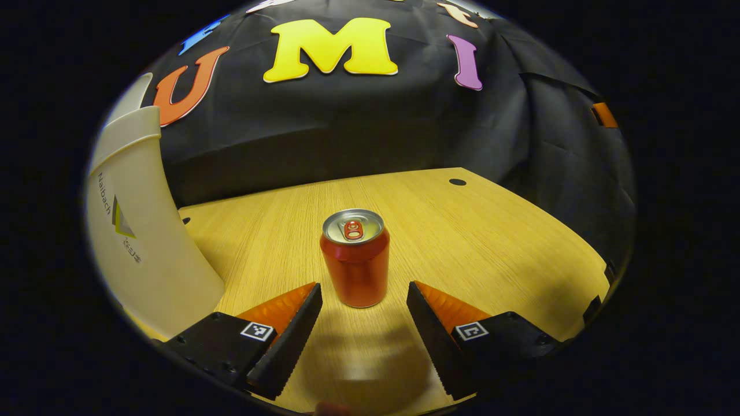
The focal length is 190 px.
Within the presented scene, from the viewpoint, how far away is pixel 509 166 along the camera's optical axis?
0.618 m

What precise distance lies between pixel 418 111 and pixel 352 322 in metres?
0.568

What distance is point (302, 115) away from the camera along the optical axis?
0.384 metres

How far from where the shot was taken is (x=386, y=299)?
0.650 ft

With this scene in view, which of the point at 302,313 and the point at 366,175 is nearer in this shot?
the point at 302,313

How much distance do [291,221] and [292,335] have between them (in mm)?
314

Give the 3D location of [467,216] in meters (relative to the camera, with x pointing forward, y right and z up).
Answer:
(0.331, 0.198, -0.007)

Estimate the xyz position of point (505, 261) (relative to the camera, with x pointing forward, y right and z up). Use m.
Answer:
(0.221, 0.213, -0.085)

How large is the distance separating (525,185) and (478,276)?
72.2cm

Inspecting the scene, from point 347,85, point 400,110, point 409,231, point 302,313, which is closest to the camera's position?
point 302,313

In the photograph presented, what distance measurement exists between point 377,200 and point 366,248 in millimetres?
276

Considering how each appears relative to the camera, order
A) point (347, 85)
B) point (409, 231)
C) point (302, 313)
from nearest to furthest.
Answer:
point (302, 313)
point (409, 231)
point (347, 85)

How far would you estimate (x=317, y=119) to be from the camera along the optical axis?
40.2cm

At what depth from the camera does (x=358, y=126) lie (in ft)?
1.456

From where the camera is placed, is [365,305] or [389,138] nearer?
[365,305]

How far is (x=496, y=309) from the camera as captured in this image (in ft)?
0.512

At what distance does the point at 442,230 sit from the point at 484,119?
561 millimetres

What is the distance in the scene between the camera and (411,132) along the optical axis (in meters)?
0.482

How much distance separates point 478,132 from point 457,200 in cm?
38.8

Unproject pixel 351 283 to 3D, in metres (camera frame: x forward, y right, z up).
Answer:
(0.160, -0.016, -0.074)

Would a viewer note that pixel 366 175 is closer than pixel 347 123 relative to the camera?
No

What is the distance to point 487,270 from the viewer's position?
0.701 ft

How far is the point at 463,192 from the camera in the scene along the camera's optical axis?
0.428 meters
